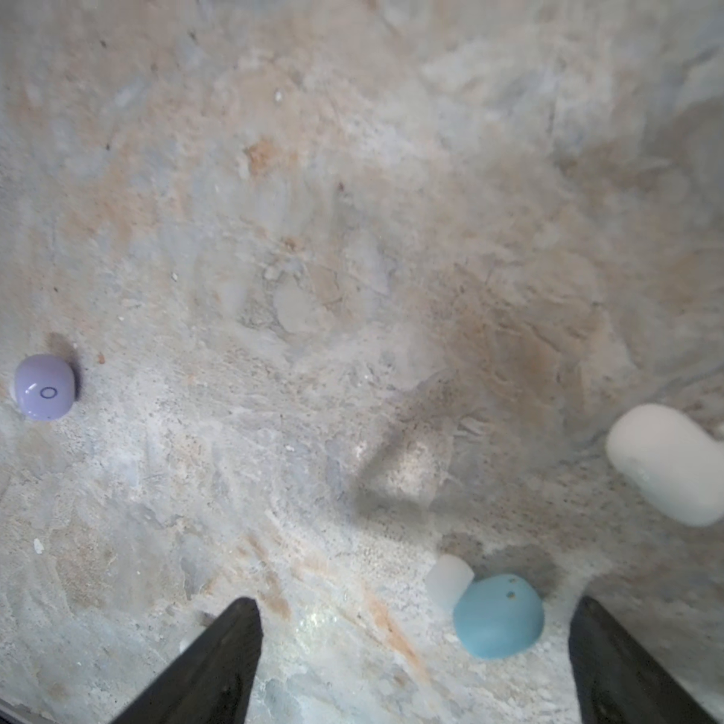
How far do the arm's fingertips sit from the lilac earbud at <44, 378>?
0.134 meters.
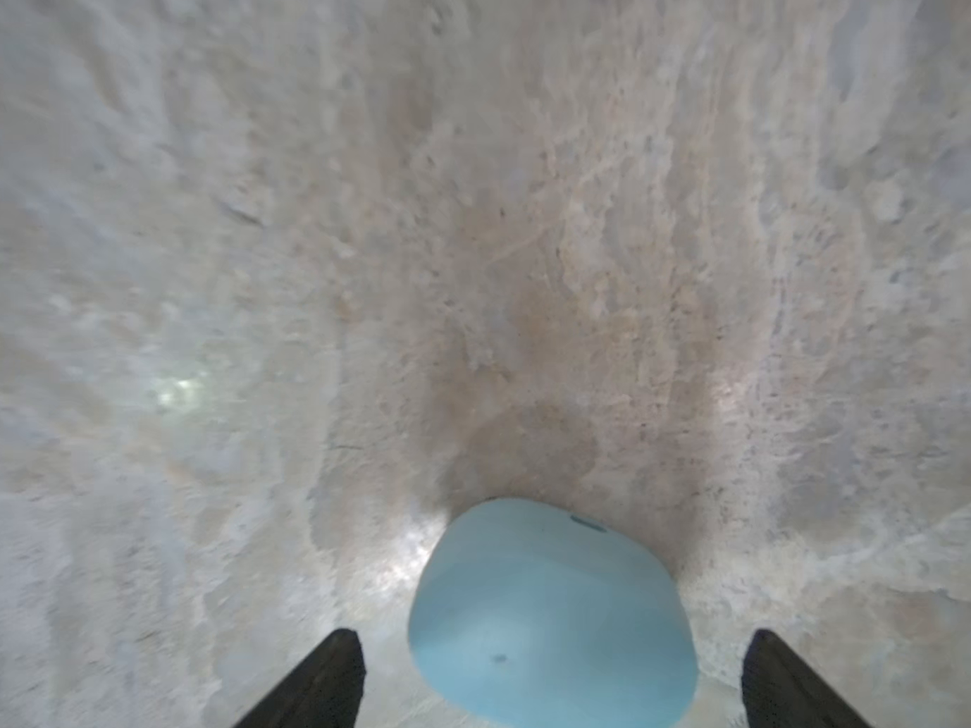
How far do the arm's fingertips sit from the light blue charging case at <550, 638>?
0.006 meters.
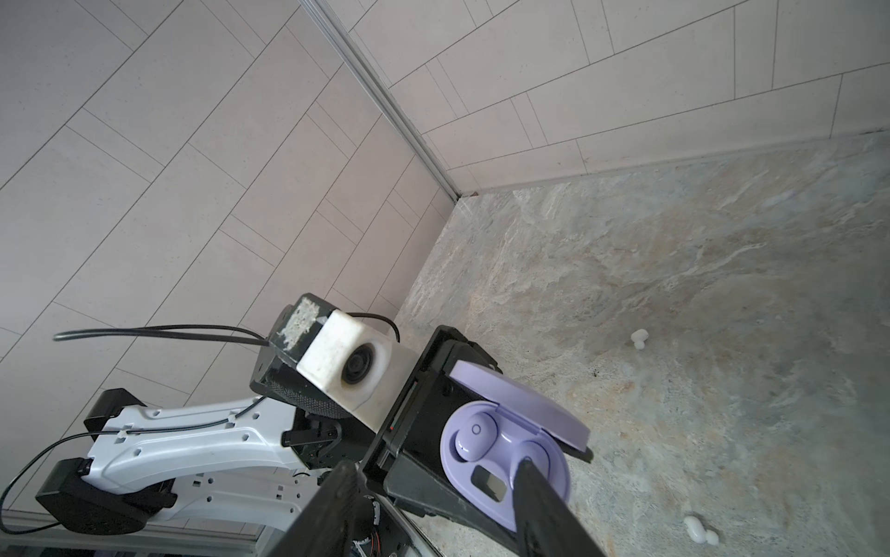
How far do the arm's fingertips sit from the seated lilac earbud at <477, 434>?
0.058 meters.
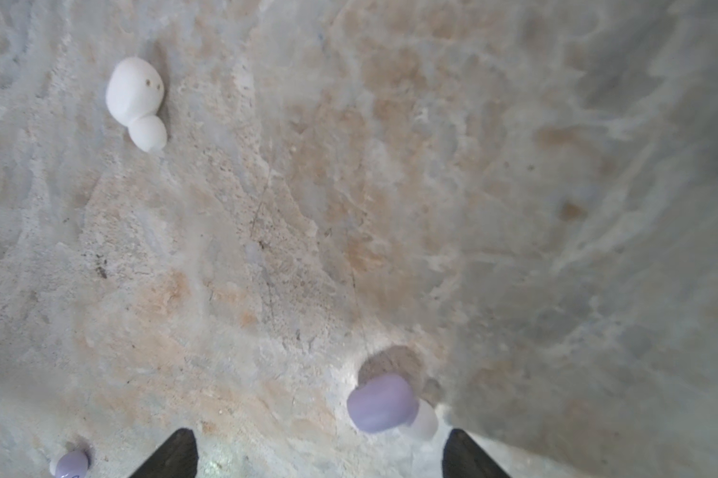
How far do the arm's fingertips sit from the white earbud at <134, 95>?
0.119 meters.
